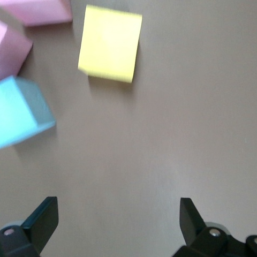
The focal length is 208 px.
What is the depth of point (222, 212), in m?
0.311
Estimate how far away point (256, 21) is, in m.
0.275
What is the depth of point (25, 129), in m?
0.228
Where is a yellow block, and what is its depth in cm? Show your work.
Position in the image: (110, 43)
Endpoints: (81, 39), (137, 48)
Span in the image = √((137 − 81)² + (48 − 39)²) = 57 px
True span ≈ 6.0 cm
Depth = focal length × true span / span in the image = 208 × 6.0 / 57 = 21.9 cm
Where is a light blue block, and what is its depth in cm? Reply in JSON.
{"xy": [9, 111], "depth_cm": 22.6}
